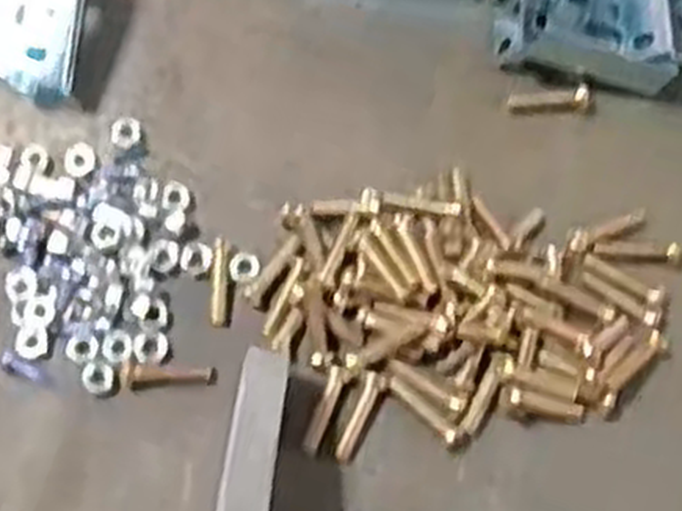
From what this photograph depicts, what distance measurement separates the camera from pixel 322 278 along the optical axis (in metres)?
0.294

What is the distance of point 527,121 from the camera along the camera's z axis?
13.00 inches

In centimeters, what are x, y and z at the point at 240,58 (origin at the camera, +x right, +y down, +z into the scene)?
(-3.0, -5.8, 32.7)

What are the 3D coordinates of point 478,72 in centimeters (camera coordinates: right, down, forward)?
(4.1, -5.4, 33.2)

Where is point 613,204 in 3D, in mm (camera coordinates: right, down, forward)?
(78, -15, 322)

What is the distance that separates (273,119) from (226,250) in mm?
44

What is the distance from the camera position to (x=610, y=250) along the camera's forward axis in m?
0.312

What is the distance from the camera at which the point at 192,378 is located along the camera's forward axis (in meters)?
0.292

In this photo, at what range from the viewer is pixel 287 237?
305 millimetres

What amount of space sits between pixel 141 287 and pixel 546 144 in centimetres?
12.5

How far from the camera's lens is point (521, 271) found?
300 millimetres

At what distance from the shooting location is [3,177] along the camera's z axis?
0.988 ft

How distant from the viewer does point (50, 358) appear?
0.289m

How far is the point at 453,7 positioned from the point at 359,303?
0.099 meters

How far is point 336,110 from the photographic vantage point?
1.064ft

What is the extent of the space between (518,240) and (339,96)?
6.7 centimetres
